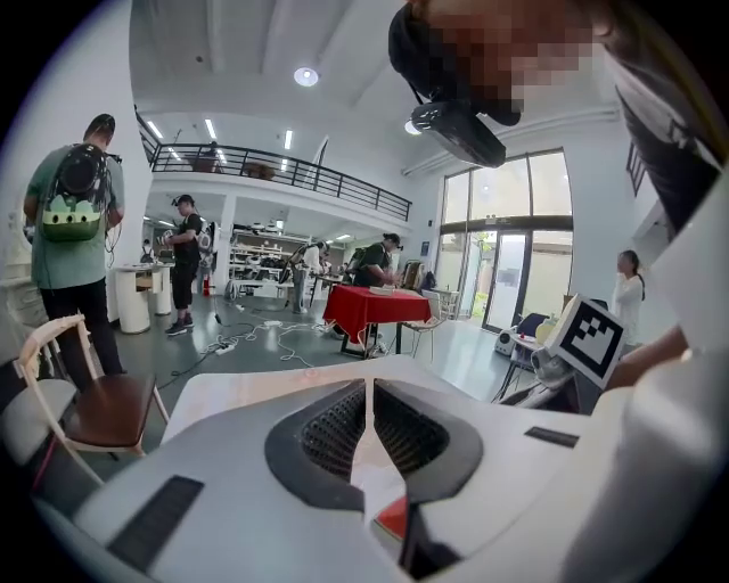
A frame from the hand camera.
**Question:** I need the actual distance from point (319, 169) to point (259, 208), not the on-screen one. [m] Just the number.
**Answer:** 2.00

**Question:** Estimate the true distance between point (423, 188) and point (469, 298). [m] Just the number.
**Answer:** 3.92

**Question:** Length of the straight line joining point (257, 159) and point (306, 254), in m? Just the number.
**Answer:** 3.35

